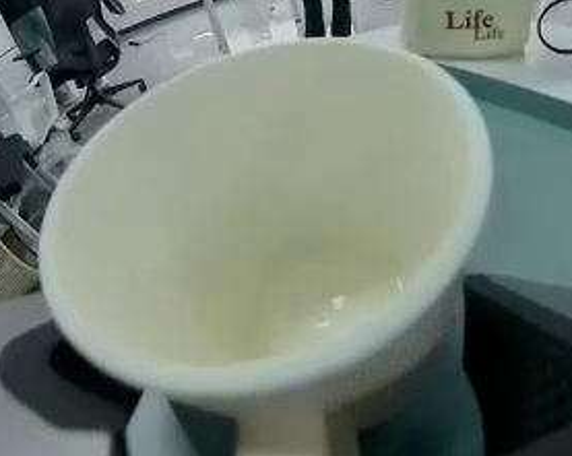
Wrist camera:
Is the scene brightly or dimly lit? Brightly lit
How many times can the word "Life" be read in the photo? The word "Life" can be read two times.
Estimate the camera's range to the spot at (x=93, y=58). The z-distance from the camera to the spot at (x=93, y=58) is 57.6 inches.
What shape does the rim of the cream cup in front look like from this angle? A tilted oval
